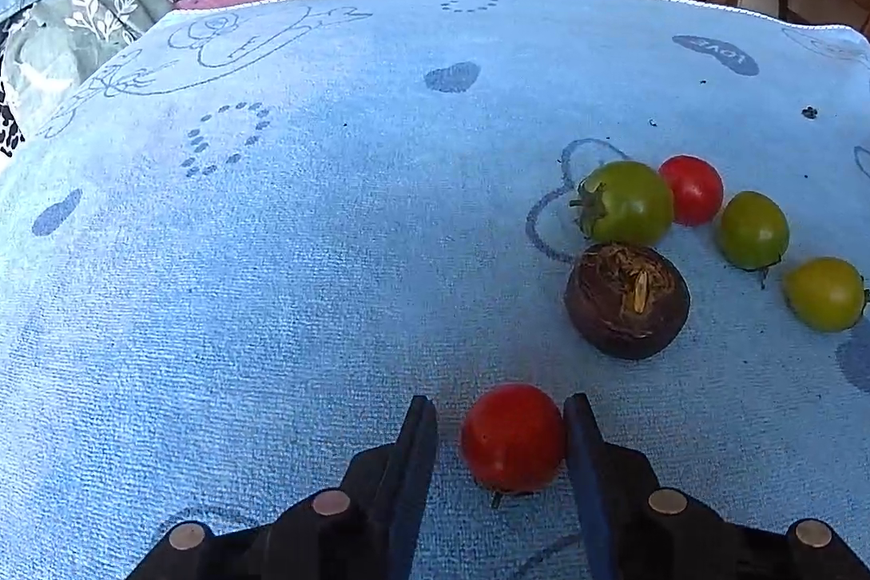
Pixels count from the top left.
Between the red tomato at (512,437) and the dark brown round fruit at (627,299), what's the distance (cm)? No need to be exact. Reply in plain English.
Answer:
The estimated distance from the dark brown round fruit to the red tomato is 5 cm.
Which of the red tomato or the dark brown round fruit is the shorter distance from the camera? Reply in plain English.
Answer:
The red tomato and the dark brown round fruit differ in depth, and the closer of them is the red tomato.
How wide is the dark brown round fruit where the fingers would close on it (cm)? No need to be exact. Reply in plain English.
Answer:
The dark brown round fruit has a width of 4 cm.
